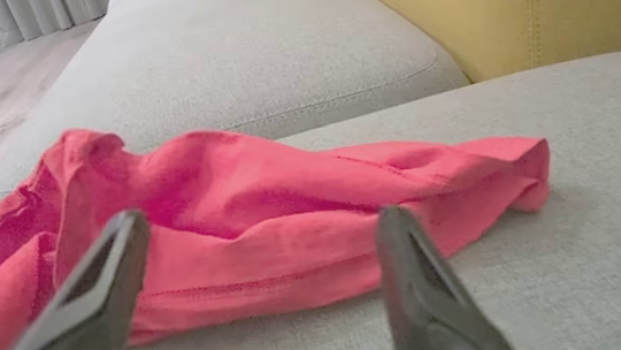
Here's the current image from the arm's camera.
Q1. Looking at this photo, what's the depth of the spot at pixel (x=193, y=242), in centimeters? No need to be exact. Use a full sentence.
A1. Along the camera's viewing axis, the spot at pixel (x=193, y=242) is 23 cm out.

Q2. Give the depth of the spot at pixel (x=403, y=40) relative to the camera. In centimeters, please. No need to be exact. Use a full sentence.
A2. The z-distance from the camera to the spot at pixel (x=403, y=40) is 65 cm.

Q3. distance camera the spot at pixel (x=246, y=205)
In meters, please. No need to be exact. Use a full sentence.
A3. The estimated depth of the spot at pixel (x=246, y=205) from the camera is 0.26 m.

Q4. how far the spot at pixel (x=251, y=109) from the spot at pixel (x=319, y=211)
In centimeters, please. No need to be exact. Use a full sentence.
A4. The straight-line distance between the spot at pixel (x=251, y=109) and the spot at pixel (x=319, y=211) is 36 cm.

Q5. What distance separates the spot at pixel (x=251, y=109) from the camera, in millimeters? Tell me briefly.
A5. The spot at pixel (x=251, y=109) sits 587 mm from the camera.

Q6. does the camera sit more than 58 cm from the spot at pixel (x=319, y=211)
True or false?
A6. False

